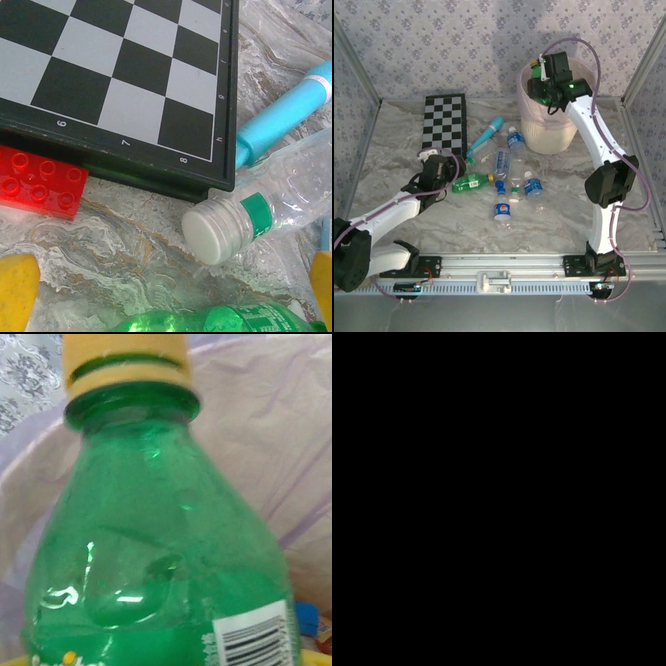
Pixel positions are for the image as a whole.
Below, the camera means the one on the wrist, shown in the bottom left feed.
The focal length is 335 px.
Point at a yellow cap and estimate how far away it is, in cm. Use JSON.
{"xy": [126, 348], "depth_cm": 7.3}
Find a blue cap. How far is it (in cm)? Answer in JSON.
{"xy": [307, 616], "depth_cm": 22.2}
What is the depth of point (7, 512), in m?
0.110
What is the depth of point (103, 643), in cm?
5.8
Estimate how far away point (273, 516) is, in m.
0.233
